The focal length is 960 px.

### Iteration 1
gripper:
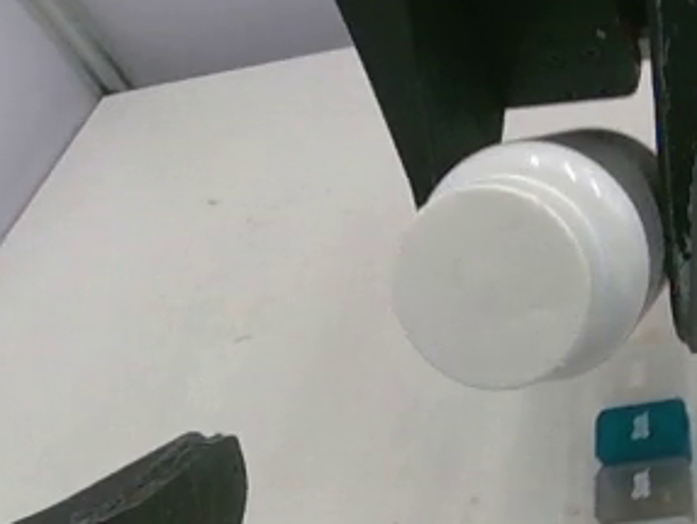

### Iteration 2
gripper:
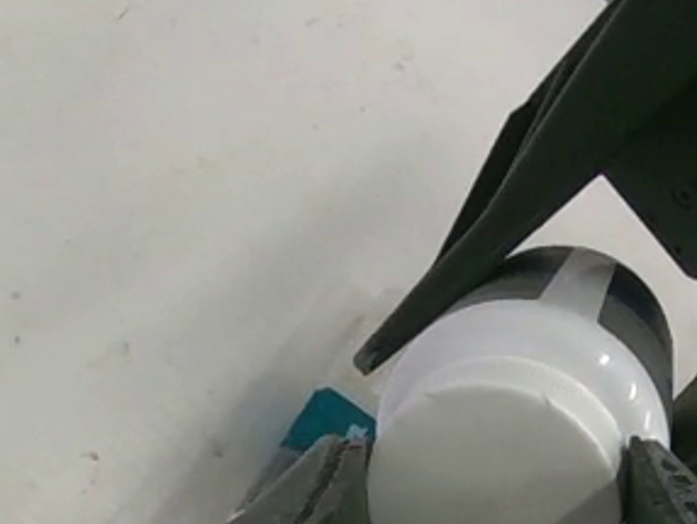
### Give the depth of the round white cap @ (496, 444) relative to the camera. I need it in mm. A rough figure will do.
133

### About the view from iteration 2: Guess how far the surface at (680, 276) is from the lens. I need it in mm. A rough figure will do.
503

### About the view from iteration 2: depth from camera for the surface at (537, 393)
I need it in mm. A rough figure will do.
131

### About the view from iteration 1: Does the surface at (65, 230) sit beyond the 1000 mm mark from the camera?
no

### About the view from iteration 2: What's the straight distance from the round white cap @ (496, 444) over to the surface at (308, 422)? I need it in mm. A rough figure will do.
218

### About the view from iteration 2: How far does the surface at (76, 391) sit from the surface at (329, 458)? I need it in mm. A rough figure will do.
230

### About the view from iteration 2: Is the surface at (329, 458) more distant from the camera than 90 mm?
yes

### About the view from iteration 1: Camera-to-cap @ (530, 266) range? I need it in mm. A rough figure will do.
168

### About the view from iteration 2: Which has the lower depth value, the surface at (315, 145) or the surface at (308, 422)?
surface at (308, 422)

